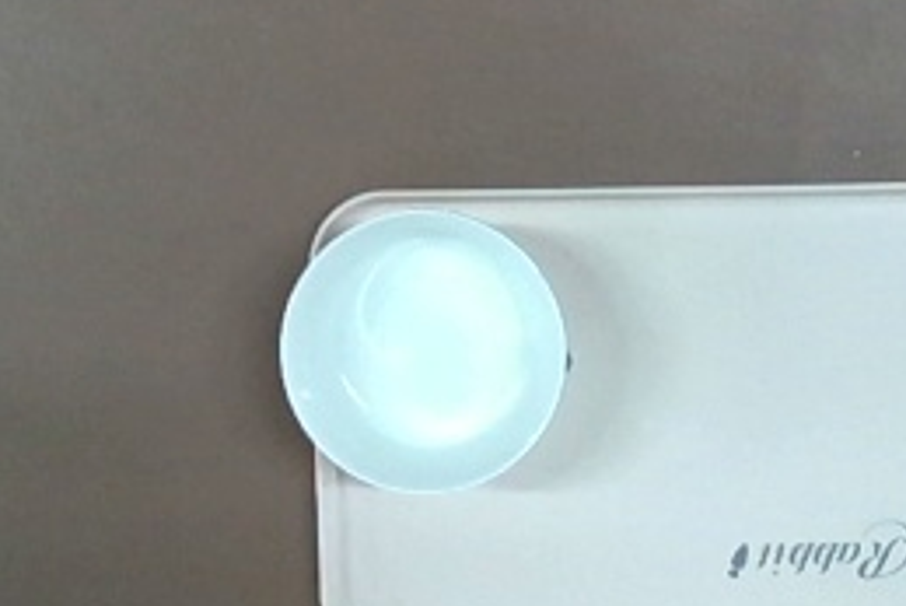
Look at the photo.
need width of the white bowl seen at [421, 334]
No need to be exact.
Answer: The white bowl seen at [421, 334] has a width of 12 cm.
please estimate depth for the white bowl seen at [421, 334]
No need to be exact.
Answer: From where the picture was taken, the white bowl seen at [421, 334] is about 60 cm away.
